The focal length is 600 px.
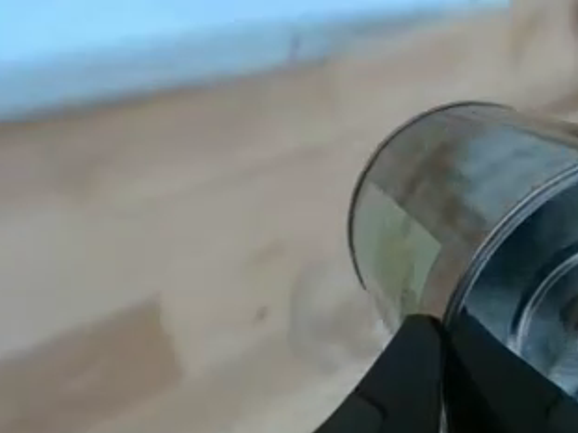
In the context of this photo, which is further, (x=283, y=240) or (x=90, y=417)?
(x=283, y=240)

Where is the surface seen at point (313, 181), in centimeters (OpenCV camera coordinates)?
(1.6, -2.1, 37.2)

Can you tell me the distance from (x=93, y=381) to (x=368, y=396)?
0.822 feet

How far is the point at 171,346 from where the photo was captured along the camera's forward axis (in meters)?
0.318

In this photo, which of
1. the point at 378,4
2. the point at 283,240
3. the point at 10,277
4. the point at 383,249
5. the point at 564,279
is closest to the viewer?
the point at 564,279

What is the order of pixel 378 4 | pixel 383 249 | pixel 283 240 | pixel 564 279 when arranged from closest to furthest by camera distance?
pixel 564 279 < pixel 383 249 < pixel 378 4 < pixel 283 240

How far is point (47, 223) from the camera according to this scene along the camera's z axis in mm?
287

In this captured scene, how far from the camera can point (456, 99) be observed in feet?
1.454

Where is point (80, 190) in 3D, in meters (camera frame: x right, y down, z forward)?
(-0.094, -0.011, 0.295)

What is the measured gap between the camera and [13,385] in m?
0.277

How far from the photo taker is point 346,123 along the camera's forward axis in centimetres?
38.9

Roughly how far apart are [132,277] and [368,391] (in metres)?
0.250

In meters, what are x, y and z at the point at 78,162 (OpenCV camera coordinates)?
(-0.094, -0.024, 0.295)

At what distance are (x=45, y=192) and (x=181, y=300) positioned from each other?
0.270 feet

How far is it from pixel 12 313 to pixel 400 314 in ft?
0.682

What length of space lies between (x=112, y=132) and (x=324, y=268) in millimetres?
146

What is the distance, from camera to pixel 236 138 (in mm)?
343

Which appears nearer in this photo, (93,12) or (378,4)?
(93,12)

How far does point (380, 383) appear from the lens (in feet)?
0.249

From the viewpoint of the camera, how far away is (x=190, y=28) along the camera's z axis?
0.557 ft

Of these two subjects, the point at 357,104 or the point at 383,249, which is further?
the point at 357,104

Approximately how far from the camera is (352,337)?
0.387m

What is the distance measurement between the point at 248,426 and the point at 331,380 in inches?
2.48
